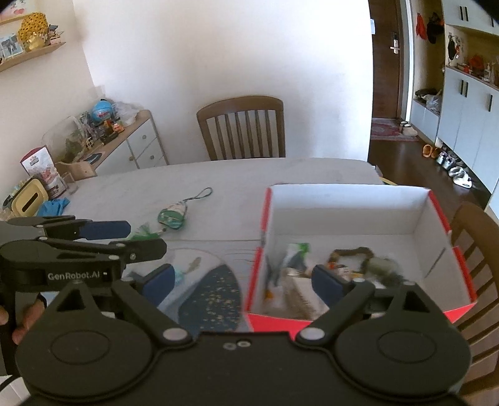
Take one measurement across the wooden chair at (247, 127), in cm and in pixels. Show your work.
Real size ≈ 44.8 cm
Edges: (199, 129), (284, 126)
Size in pixels = √((284 − 199)² + (129 − 126)²) = 85 px
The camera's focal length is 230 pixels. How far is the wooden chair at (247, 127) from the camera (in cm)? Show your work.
Depth = focal length × real size / size in pixels = 230 × 44.8 / 85 = 121.2 cm
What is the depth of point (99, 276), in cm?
12.1
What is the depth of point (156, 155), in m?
1.331
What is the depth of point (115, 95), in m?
1.172
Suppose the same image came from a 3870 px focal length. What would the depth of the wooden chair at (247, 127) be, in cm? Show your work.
Depth = focal length × real size / size in pixels = 3870 × 44.8 / 85 = 2039.7 cm
